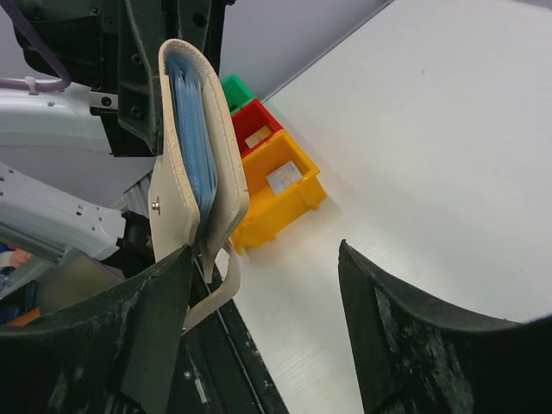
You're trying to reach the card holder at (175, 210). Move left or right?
Left
